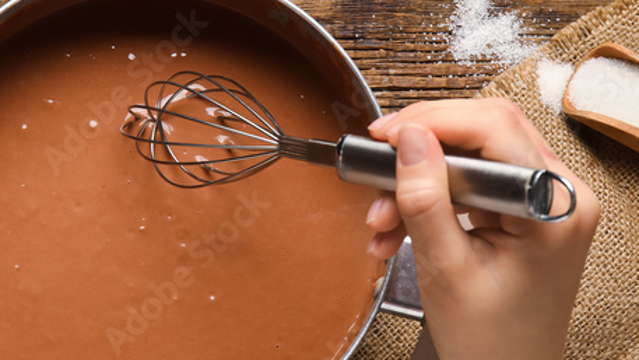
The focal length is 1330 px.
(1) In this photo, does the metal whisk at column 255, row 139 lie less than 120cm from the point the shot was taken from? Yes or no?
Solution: Yes
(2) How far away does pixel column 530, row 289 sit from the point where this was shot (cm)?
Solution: 50.8
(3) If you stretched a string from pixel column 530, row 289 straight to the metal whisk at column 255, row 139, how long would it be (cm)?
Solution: 12.3
